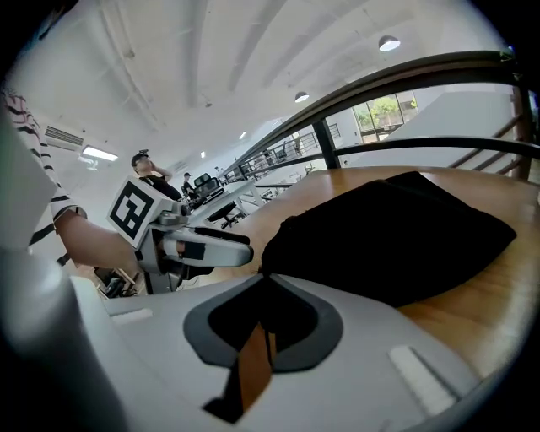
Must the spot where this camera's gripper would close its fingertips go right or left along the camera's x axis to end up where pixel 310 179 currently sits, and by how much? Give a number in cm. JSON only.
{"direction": "right", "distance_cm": 19.8}

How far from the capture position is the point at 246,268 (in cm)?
25.5

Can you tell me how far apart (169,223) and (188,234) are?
0.121ft

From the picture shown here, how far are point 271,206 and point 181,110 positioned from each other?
4.737m

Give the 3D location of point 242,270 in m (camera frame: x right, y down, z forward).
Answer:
(-0.052, 0.124, 0.256)

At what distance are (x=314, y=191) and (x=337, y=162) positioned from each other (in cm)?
28.0

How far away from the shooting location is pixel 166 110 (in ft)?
8.657

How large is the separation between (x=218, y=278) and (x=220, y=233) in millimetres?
137

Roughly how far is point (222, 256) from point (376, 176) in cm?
43.3

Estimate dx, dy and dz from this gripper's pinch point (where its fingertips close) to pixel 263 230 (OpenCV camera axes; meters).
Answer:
(-0.003, -0.002, 0.245)

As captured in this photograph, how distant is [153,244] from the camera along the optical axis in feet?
0.381

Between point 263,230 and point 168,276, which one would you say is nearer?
point 168,276

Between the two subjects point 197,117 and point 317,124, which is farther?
point 197,117

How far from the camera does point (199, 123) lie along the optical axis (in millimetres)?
3418

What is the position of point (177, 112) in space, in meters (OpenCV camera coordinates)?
(-2.758, -3.072, 2.859)

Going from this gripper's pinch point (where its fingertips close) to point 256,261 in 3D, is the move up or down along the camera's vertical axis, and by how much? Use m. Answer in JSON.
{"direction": "down", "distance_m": 0.052}

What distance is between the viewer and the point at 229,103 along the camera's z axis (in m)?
3.364

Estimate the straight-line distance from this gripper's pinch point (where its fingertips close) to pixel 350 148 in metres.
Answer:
0.608

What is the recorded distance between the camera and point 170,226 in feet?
0.473

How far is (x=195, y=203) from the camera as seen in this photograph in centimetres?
156.6

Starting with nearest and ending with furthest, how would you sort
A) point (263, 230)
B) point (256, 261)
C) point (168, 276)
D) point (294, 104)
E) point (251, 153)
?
point (168, 276) < point (256, 261) < point (263, 230) < point (251, 153) < point (294, 104)

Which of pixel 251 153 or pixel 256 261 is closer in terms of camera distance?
pixel 256 261

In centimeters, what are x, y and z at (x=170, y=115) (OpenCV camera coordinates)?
(-295.7, -298.5, 280.0)

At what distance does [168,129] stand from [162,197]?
4.932m

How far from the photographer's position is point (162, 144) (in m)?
3.230

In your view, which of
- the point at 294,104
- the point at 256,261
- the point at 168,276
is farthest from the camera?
the point at 294,104

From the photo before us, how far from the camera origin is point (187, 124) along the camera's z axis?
10.670ft
